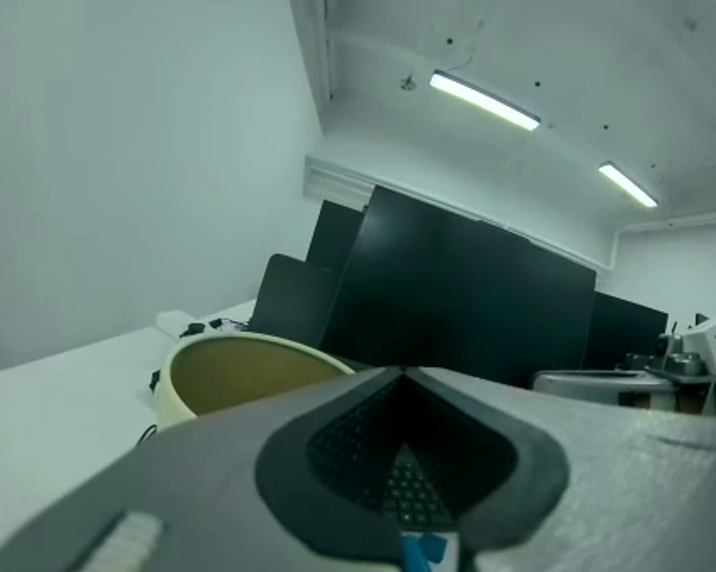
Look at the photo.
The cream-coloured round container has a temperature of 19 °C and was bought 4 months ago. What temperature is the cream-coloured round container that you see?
The cream-coloured round container is at 19 °C.
What's the distance to the spot at x=429, y=359 from the camera position? Use cm. Tell me briefly.
Approximately 42.0 cm.
Which lies at a shorter distance from the camera: the spot @ x=254, y=373 or the spot at x=500, y=254? Answer in a sentence.
Pretty sure it's the spot @ x=254, y=373.
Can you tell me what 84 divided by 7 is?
It is 12.
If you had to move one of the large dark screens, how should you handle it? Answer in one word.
Gently
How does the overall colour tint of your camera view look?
The view has a cool, greenish tint.
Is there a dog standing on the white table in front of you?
No, there is no dog on the table.
